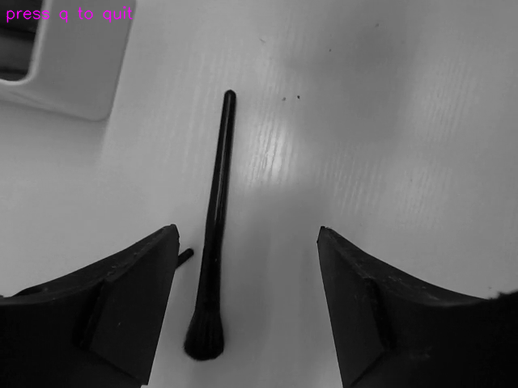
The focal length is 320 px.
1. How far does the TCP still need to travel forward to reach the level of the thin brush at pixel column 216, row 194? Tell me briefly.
Close to 4.8 cm.
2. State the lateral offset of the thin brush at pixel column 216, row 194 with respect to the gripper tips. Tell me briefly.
Roughly 2.2 cm left for the thin brush at pixel column 216, row 194.
